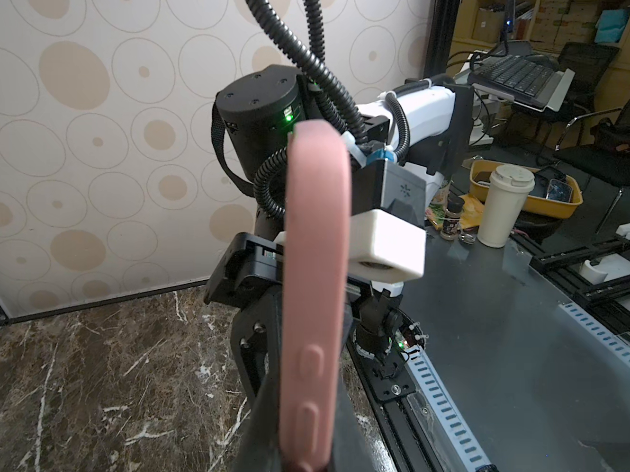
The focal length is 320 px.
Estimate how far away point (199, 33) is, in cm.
56.8
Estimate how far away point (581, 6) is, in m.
2.897
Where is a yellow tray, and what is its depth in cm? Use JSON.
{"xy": [552, 208], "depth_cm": 109.6}
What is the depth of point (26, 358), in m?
0.599
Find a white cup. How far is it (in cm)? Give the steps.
Pixel: (510, 178)
Endpoints: (495, 247), (516, 165)
Apparent span = sqrt((516 - 495)^2 + (247 - 165)^2) = 85 px
Physical span ≈ 19.9 cm
Distance = focal length * physical span / apparent span = 320 * 19.9 / 85 = 74.9 cm
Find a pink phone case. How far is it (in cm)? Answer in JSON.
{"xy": [318, 188], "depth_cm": 5.4}
